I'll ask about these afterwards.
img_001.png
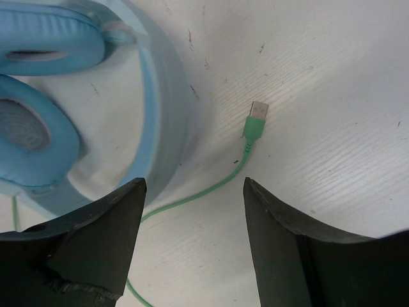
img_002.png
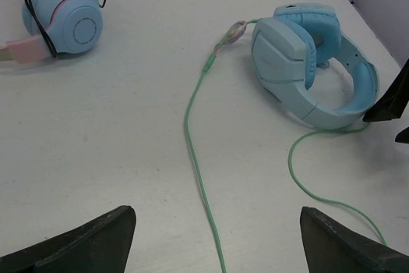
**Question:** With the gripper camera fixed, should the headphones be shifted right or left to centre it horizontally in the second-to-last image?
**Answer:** right

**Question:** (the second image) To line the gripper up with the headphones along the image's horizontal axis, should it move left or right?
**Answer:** right

